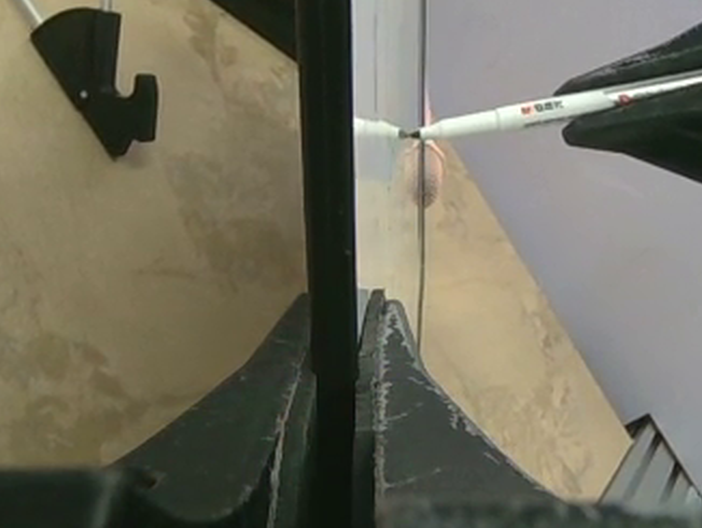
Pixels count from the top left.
[INFO] farther one between the point at 330,417 and the point at 136,102: the point at 136,102
[INFO] the point at 655,276-the point at 569,128 closer to camera: the point at 569,128
[INFO] the point at 481,147 z distance from camera: 78.8 cm
[INFO] depth of the point at 651,281: 73.1 cm
[INFO] the point at 1,242 z-depth: 32.1 cm
[INFO] the point at 1,242 distance from the point at 330,417: 25.4 cm
[INFO] direct distance the point at 481,147–the point at 136,102: 46.6 cm
